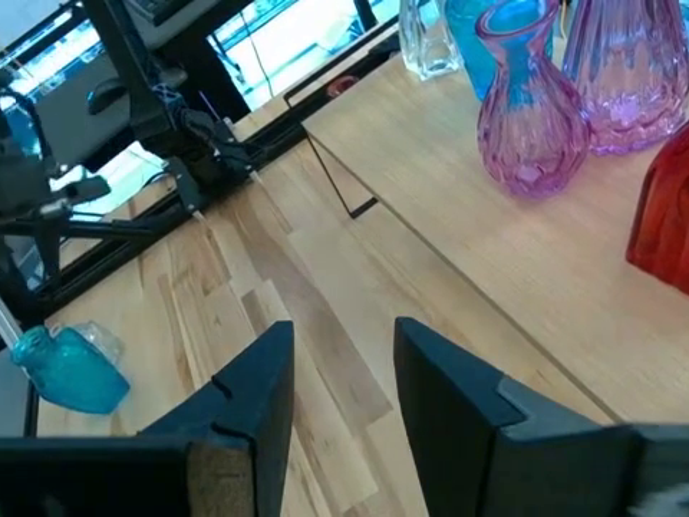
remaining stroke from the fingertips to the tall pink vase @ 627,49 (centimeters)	17
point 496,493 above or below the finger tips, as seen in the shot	below
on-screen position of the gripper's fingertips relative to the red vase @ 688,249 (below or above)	below
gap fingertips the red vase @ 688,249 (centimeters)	18
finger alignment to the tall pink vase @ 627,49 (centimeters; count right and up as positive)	[16, 7]
